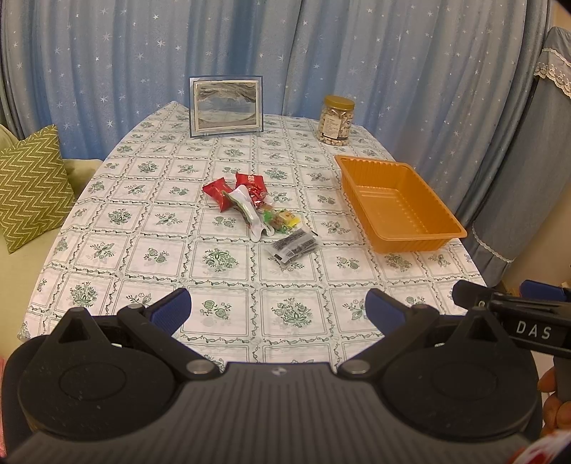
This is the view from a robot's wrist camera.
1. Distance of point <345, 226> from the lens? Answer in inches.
Estimated at 19.5 in.
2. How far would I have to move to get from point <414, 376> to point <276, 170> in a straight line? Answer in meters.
They're about 0.591 m apart.
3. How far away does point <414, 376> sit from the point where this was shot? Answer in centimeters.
It's 5.2 cm away.
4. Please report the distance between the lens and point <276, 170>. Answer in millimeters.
617 mm.
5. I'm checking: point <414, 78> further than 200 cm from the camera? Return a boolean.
False
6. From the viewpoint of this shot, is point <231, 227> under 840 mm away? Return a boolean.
True
